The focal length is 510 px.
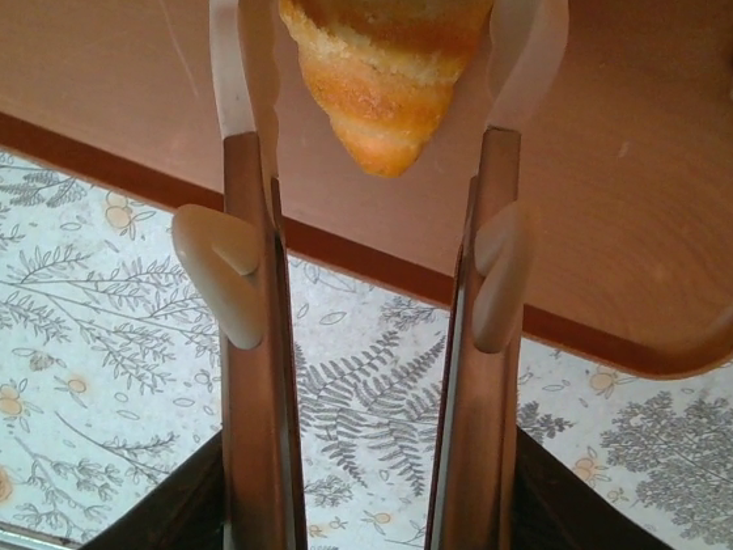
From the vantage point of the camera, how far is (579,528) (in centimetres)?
5.8

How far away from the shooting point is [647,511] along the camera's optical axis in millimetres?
273

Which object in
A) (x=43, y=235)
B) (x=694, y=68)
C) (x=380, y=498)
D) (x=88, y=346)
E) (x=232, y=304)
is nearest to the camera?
(x=232, y=304)

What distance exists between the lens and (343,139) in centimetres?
15.5

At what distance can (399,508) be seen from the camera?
0.278 meters

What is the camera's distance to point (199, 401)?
9.80 inches

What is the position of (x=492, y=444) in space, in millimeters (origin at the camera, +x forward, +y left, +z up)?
(73, -18, -24)

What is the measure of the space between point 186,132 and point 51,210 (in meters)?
0.071

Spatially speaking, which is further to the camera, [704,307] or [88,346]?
[88,346]

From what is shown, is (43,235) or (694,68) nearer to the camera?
(694,68)

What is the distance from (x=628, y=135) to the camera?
184 millimetres

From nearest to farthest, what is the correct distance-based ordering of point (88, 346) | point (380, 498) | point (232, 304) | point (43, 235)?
point (232, 304) < point (43, 235) < point (88, 346) < point (380, 498)

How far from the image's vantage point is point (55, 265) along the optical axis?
218 millimetres

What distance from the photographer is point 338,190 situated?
0.197m

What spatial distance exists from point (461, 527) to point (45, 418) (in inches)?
10.32

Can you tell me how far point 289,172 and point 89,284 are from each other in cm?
10.7

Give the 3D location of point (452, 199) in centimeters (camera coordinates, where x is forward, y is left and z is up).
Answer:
(19.7, -3.3, 2.9)

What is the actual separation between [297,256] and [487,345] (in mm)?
131

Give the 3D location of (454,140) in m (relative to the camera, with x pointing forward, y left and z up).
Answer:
(0.187, -0.032, 0.049)

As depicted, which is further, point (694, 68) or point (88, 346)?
point (88, 346)

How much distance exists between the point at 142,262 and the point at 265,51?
0.479 ft

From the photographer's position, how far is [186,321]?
229mm

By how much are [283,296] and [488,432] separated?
0.038m
